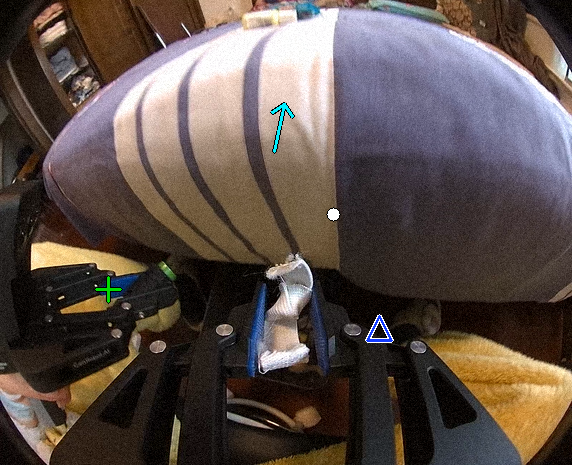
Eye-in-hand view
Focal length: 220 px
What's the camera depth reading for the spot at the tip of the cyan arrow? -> ~10.4 cm.
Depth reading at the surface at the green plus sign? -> ~13.3 cm.
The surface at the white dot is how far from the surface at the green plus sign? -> ~18.5 cm.
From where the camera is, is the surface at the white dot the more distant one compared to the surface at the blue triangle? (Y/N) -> N.
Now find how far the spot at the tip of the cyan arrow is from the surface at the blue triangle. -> ~49.0 cm.
